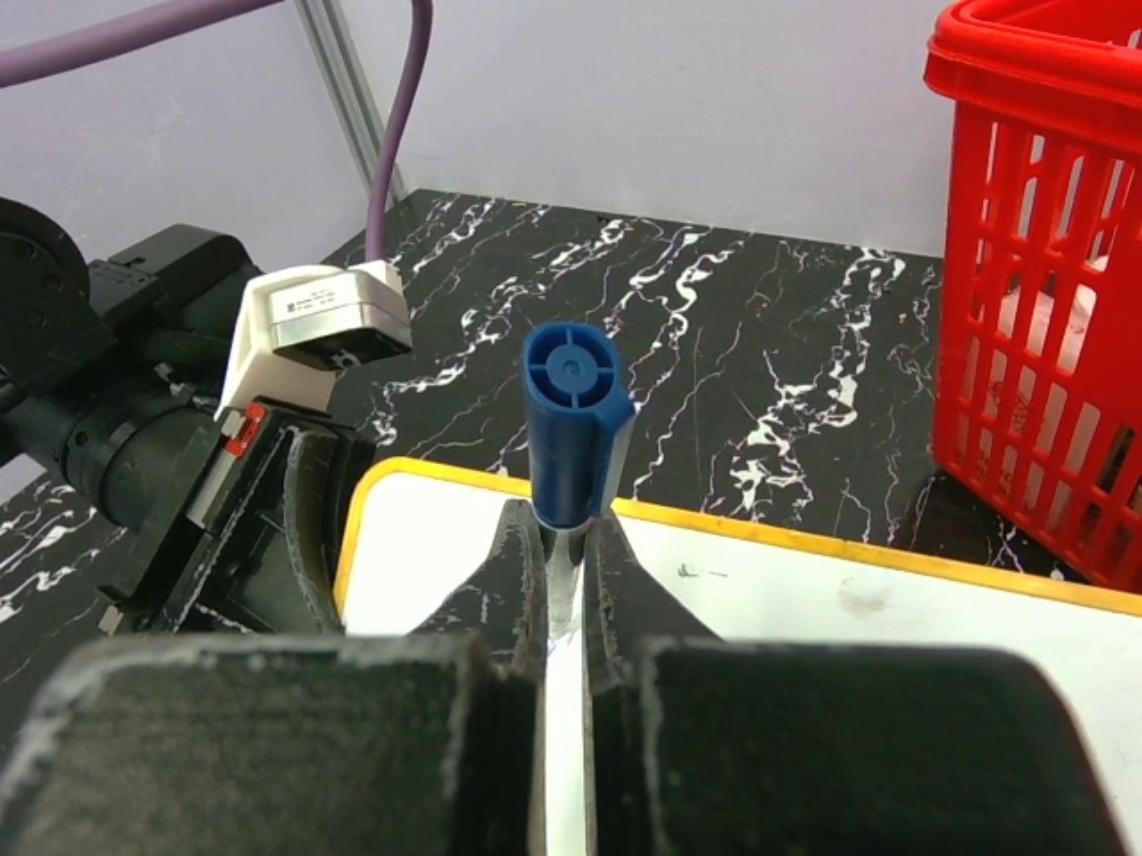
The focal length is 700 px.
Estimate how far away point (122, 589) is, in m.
0.243
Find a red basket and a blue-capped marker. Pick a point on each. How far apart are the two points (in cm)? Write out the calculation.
Red basket: pixel (1041, 321), depth ≈ 29.3 cm
Blue-capped marker: pixel (580, 411), depth ≈ 7.9 cm
Offset in the image plane ≈ 20.1 cm
Depth offset = 29.3 − 7.9 = 21.4 cm
Total distance = √(offset in the image plane² + depth offset²) = √(20.1² + 21.4²) = 29.4 cm
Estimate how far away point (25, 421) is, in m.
0.271
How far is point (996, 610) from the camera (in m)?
0.194
